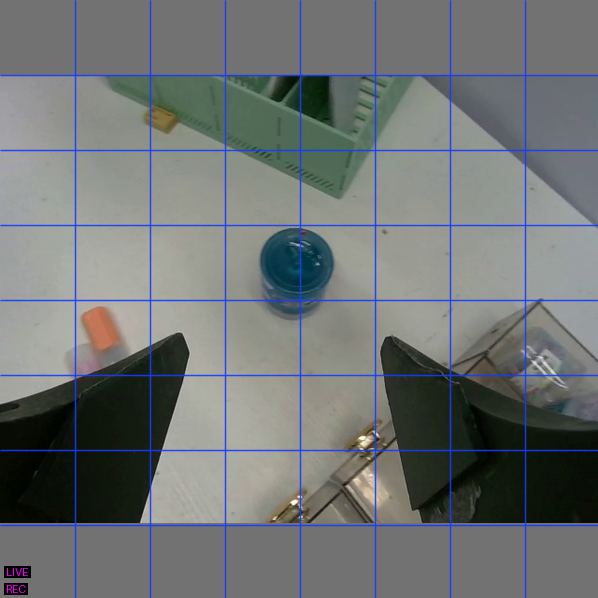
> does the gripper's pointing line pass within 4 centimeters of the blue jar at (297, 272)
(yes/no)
no
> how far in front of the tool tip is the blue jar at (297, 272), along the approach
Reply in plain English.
13.6 centimeters along the approach axis.
